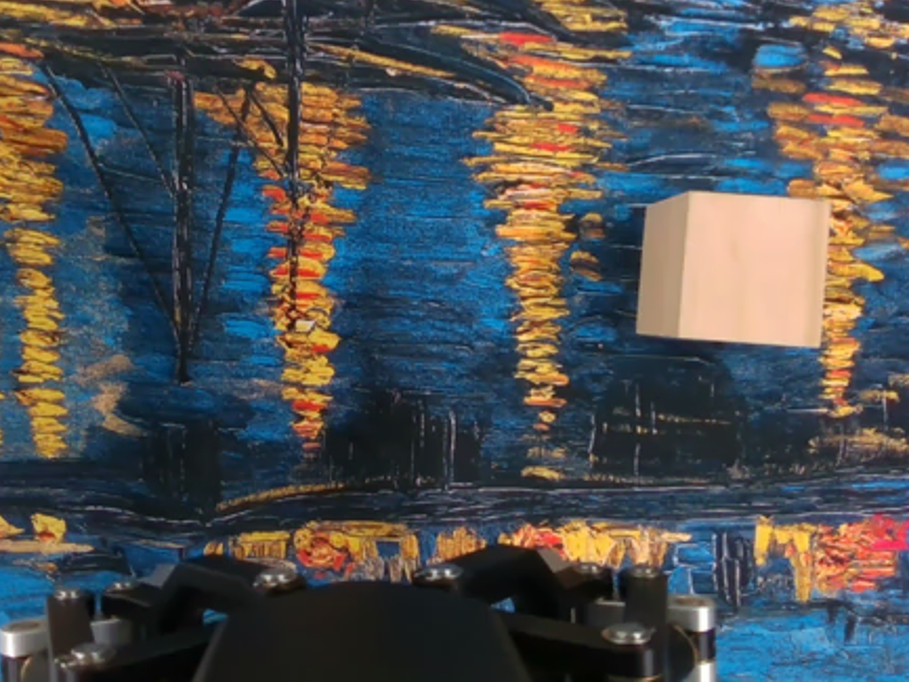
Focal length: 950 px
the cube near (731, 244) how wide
Approx. 0.075 metres.
